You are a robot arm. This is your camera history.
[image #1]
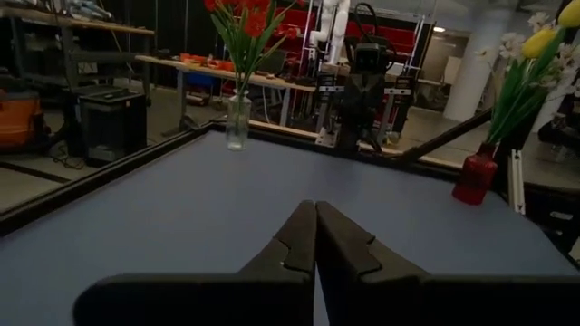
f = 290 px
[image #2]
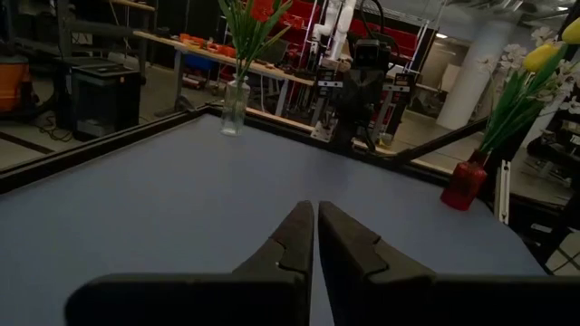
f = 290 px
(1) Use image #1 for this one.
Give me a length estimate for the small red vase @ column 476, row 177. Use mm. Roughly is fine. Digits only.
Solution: 125
